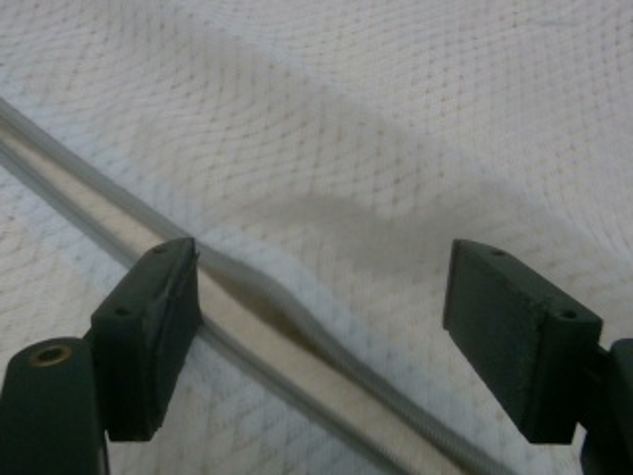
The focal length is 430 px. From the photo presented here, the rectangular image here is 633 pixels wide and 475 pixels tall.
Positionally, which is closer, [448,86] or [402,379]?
[402,379]

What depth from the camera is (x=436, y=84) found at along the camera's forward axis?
6.61 inches

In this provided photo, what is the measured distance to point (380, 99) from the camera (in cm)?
16.1

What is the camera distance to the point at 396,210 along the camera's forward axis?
14.3cm

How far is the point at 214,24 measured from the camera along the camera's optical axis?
0.156 metres

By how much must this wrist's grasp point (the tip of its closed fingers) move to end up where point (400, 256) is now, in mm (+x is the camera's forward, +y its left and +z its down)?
(13, -24, -3)

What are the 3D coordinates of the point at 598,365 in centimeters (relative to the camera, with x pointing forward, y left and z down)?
(7.1, -4.4, 2.0)

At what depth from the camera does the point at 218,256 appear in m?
0.107

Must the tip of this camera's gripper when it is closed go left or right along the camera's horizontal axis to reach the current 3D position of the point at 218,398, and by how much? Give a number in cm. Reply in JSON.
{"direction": "left", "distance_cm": 2.1}

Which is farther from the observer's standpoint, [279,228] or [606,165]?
[606,165]

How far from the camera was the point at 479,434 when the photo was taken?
0.096 m

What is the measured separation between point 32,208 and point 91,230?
21 mm

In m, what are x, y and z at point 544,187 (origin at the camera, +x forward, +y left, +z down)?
(0.157, -0.080, -0.018)

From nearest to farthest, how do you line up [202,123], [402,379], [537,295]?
[537,295], [402,379], [202,123]

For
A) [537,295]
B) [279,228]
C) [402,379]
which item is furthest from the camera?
[279,228]

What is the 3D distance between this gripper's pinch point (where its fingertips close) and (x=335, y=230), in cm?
1.8

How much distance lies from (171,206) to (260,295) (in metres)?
0.040

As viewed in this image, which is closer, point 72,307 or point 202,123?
point 72,307

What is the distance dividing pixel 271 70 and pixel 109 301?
0.366 ft

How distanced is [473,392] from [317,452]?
0.122ft

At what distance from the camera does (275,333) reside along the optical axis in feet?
0.325

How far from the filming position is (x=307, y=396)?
0.093m

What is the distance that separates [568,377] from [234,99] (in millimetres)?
126

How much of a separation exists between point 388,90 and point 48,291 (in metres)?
0.132

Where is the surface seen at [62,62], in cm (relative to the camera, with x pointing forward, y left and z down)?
(14.8, 9.2, -6.4)

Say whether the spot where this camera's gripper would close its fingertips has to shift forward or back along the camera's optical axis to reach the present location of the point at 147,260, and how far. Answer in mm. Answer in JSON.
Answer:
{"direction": "back", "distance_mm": 31}

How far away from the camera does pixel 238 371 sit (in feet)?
0.307
